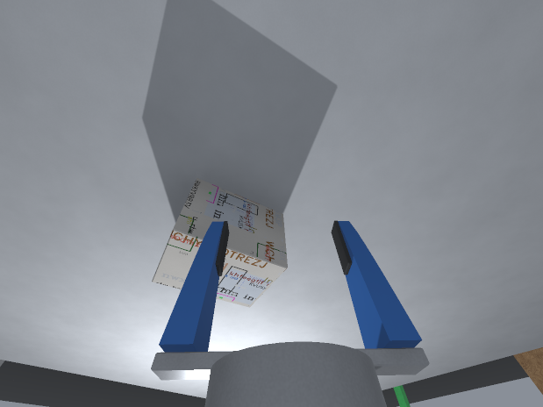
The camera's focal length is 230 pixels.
pixel (163, 216) vs the box at pixel (246, 244) closest:
the box at pixel (246, 244)
range to pixel (433, 110):
17.5 centimeters
depth to pixel (326, 259):
28.2 centimeters
